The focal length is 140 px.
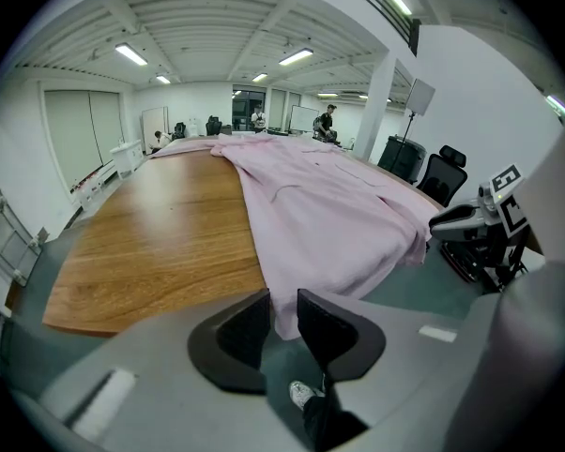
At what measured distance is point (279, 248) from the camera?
0.14m

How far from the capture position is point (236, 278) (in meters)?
0.12

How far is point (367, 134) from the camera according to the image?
1781mm

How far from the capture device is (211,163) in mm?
328

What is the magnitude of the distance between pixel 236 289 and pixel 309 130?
624.5 cm

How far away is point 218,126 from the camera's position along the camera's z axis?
321.1 cm

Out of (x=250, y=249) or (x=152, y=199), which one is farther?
(x=152, y=199)

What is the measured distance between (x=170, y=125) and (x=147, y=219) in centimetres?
702.7

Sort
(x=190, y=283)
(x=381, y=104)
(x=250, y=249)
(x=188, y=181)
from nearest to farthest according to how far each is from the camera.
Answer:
(x=190, y=283) < (x=250, y=249) < (x=188, y=181) < (x=381, y=104)

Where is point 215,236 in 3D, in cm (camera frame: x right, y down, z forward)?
(-7.6, 1.3, 15.1)

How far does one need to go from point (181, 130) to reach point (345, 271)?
6.85 meters

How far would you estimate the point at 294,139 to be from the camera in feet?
2.38

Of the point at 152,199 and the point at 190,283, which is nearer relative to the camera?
the point at 190,283

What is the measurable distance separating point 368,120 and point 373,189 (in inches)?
91.53

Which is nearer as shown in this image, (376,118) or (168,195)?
(168,195)

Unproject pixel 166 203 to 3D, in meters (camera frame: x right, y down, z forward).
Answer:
(-0.181, -0.033, 0.182)

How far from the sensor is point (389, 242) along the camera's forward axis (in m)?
0.18

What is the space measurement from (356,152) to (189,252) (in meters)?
2.66

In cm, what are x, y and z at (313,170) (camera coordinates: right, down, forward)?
(7.8, -14.2, 34.1)

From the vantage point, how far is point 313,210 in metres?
0.20

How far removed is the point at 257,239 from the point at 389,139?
2530 millimetres

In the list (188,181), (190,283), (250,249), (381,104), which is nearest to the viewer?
(190,283)
